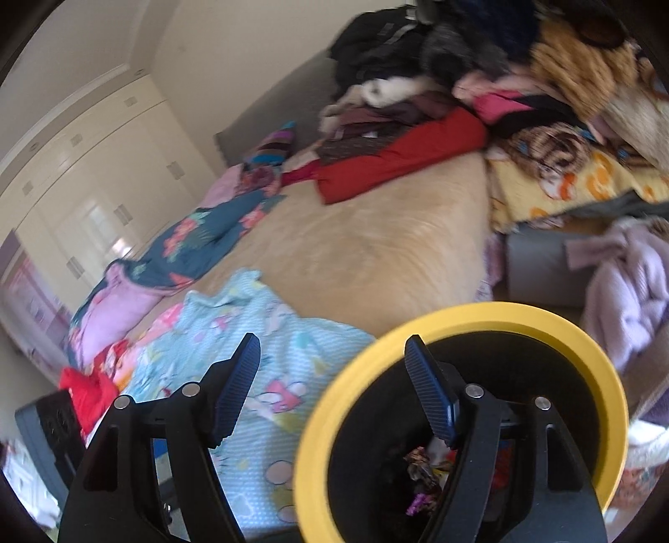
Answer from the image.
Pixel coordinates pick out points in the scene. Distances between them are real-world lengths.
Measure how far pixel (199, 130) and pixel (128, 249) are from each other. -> 1551 mm
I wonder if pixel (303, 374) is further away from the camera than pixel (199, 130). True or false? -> False
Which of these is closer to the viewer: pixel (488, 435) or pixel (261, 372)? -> Pixel (488, 435)
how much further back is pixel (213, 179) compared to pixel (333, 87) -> 1675 mm
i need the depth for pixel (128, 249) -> 2113 mm
